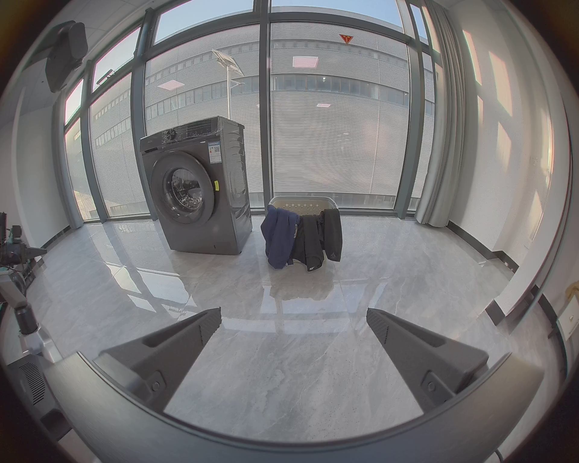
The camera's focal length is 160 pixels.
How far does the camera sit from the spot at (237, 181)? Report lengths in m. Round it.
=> 0.93
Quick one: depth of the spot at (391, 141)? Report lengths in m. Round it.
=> 1.30
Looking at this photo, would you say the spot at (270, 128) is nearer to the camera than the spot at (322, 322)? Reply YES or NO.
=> NO
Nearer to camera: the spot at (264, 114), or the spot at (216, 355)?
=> spot at (216, 355)
